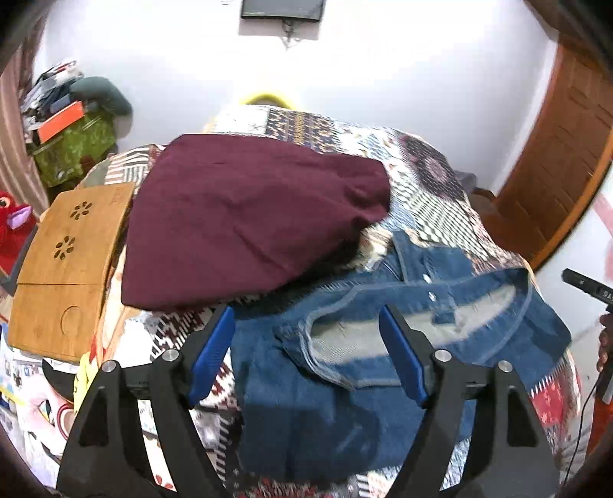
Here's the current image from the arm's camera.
[request] Camera distance of pixel x=405, y=414? Use a full sentence.
[reply] From the lens, pixel x=405, y=414 is about 7.0 inches away.
[request] Where along the depth axis is pixel x=402, y=253, counting from the camera? Use a full sentence.
[reply] Measured from the camera, pixel x=402, y=253 is 11.2 inches away.
[request] Of pixel x=442, y=292 and pixel x=259, y=259, which lies nearer to the camera? Use a full sentence.
[reply] Out of pixel x=442, y=292 and pixel x=259, y=259, closest to the camera is pixel x=259, y=259.
[request] Is pixel x=259, y=352 nearer the camera than pixel x=192, y=293 is?
[reply] No
[request] Using depth, how far is pixel x=393, y=61 from pixel x=192, y=293? Use a full sentence.
[reply] The distance separating pixel x=393, y=61 and pixel x=192, y=293 is roughly 56.9 inches.
[request] I need the actual distance from pixel x=259, y=259 to pixel x=259, y=352, not the on-screen one. Use a full sentence.
[reply] The Euclidean distance from pixel x=259, y=259 to pixel x=259, y=352 measures 3.7 inches.
[request] If I'm looking through this camera, how far away is pixel x=393, y=61? Use a full sentence.
[reply] From the look of it, pixel x=393, y=61 is 36.8 inches from the camera.
[request] What is the direct line distance between pixel x=405, y=414 and pixel x=442, y=292? Use a full sentence.
[reply] Going straight from pixel x=405, y=414 to pixel x=442, y=292 covers 7.2 inches.
